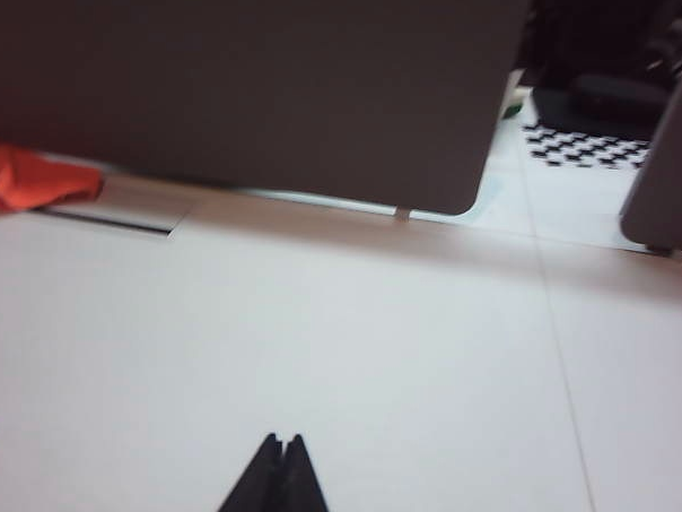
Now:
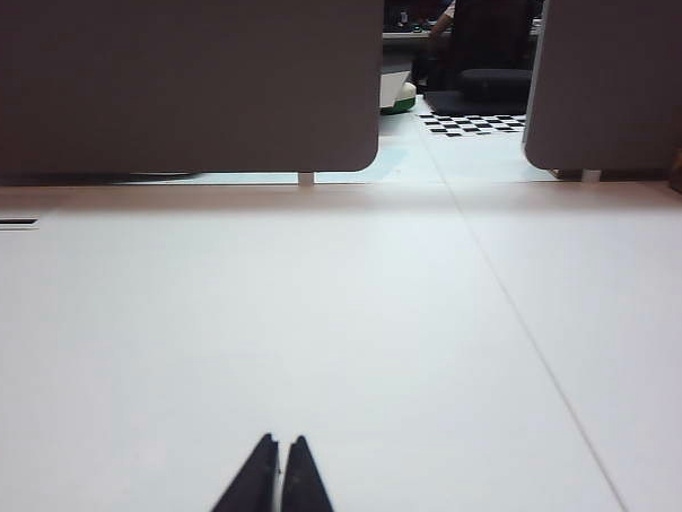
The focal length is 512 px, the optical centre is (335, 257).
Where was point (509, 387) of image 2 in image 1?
[552, 508]
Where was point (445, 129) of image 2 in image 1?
[545, 153]
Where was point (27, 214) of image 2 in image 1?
[164, 221]
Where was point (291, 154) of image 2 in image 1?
[393, 193]
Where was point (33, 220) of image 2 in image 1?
[169, 231]
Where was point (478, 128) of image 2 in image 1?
[579, 156]
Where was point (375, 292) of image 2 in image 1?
[452, 374]
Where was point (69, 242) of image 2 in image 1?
[198, 263]
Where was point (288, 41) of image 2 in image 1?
[410, 100]
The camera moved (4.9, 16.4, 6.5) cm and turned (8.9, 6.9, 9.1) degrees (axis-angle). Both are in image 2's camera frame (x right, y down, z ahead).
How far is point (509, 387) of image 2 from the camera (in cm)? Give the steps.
In image 1: (552, 508)
Lens distortion: small
Without the rotation = (552, 508) rotated by (-8.9, -6.9, -9.1) degrees = (542, 564)
Disparity in y = 564 - 387 = 177 px
Pixels from centre = 564 - 257 = 307 px
Depth = (focal length * move down - pixels from centre * move ahead) / disparity = (512 * 16.4 - 307 * 6.5) / 177 = (8396.8 - 1995.5) / 177 = 6401.3 / 177 = 36.2 cm
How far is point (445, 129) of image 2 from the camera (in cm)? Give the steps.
In image 1: (545, 153)
Lens distortion: small
Without the rotation = (545, 153) rotated by (-8.9, -6.9, -9.1) degrees = (461, 211)
Disparity in y = 211 - 129 = 82 px
Pixels from centre = 211 - 257 = -46 px
Depth = (focal length * move down - pixels from centre * move ahead) / disparity = (512 * 16.4 - (-46) * 6.5) / 82 = (8396.8 - (-299)) / 82 = 8695.8 / 82 = 106.0 cm
